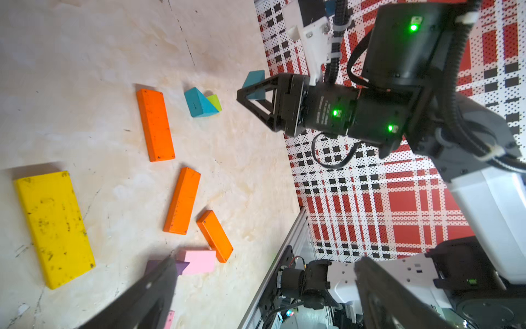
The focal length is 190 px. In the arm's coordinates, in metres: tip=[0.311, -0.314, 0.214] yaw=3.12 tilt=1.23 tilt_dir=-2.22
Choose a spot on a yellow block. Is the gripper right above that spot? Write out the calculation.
Yellow block: pixel (46, 193)
Going straight down, the gripper lands at: (100, 257)
Gap right in the picture ≈ -0.057 m
Gap up in the picture ≈ 0.048 m
Picture right, in the arm's axes = (cos(yaw), sin(yaw)) = (cos(3.12), sin(3.12)) = (-1.000, 0.022)
Picture up, in the arm's axes = (-sin(yaw), cos(yaw)) = (-0.022, -1.000)
Move = gap right × picture right + gap up × picture up = -0.057 × (-1.000, 0.022) + 0.048 × (-0.022, -1.000) = (0.056, -0.049) m
Goal = tip + move = (0.311, -0.314) + (0.056, -0.049) = (0.367, -0.363) m
Distance to move = √(0.056² + (-0.049)²) = 0.074 m
Lined up (within 0.02 m)? 0.074 ≥ 0.02, so no
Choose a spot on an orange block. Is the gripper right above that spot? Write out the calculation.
Orange block: pixel (154, 117)
Going straight down, the gripper lands at: (100, 257)
Gap right in the picture ≈ 0.006 m
Gap up in the picture ≈ 0.157 m
Picture right, in the arm's axes = (cos(yaw), sin(yaw)) = (cos(3.12), sin(3.12)) = (-1.000, 0.022)
Picture up, in the arm's axes = (-sin(yaw), cos(yaw)) = (-0.022, -1.000)
Move = gap right × picture right + gap up × picture up = 0.006 × (-1.000, 0.022) + 0.157 × (-0.022, -1.000) = (-0.009, -0.157) m
Goal = tip + move = (0.311, -0.314) + (-0.009, -0.157) = (0.302, -0.471) m
Distance to move = √((-0.009)² + (-0.157)²) = 0.157 m
Lined up (within 0.02 m)? 0.157 ≥ 0.02, so no
